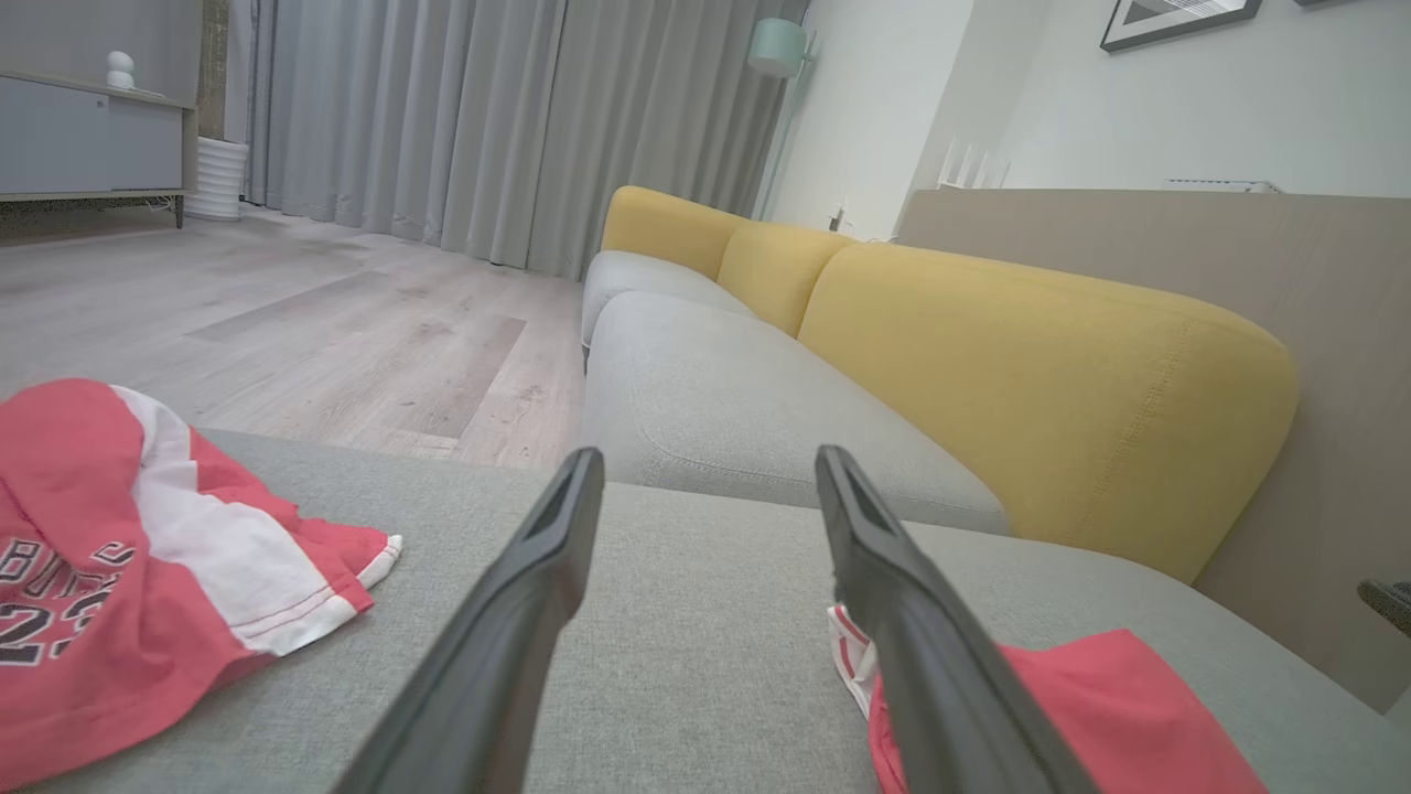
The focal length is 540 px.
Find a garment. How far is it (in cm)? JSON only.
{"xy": [173, 580], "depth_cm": 19.0}
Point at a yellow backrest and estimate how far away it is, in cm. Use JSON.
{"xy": [1099, 389], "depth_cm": 71.3}
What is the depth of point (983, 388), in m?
0.907
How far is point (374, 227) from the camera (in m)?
3.219
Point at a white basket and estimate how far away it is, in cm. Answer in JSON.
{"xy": [213, 205], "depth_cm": 238.9}
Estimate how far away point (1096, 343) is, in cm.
73.7
